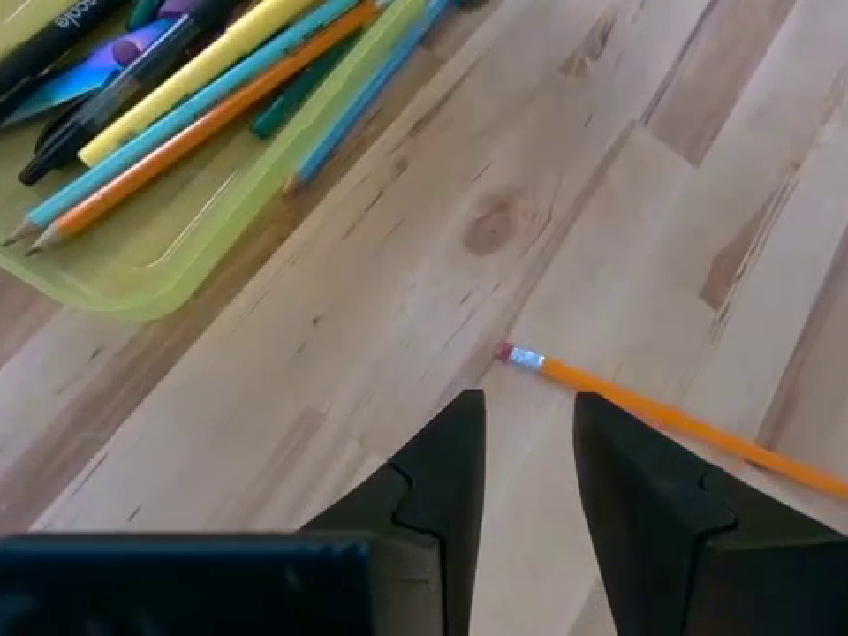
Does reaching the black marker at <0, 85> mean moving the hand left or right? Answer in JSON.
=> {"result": "left"}
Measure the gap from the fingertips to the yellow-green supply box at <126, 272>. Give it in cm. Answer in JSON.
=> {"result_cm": 18.4}
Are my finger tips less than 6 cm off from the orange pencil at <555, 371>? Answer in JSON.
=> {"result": false}
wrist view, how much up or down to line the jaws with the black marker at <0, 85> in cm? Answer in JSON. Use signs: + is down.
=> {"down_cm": -6.6}
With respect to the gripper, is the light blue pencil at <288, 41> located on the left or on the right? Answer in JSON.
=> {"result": "left"}
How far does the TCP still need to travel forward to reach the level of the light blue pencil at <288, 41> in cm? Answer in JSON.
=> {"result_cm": 16.5}
